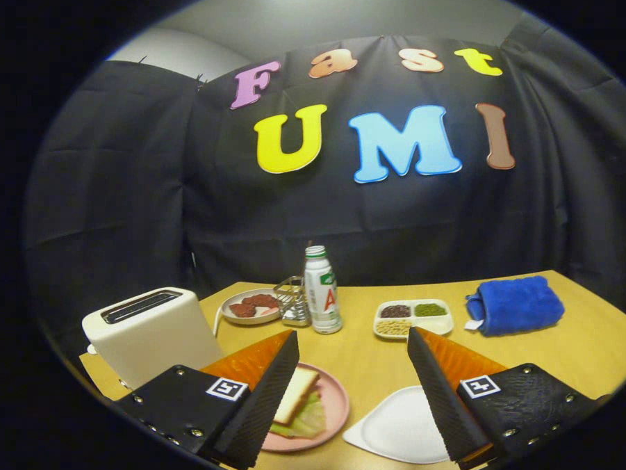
By how much does the camera's distance to the spot at (313, 315) exceed its distance to the round pink plate located at (337, 401)? Measure in inches.
Answer: 8.5 inches.
Tell me the distance between the camera and the spot at (406, 206). Measure in inches.
Answer: 27.1 inches.
At what distance from the camera does the spot at (274, 130) appear? Measure in inches.
Answer: 33.4 inches.
What's the length of the vector from the round pink plate located at (337, 401) to the spot at (311, 293)? Measure in inches.
Answer: 9.2 inches.
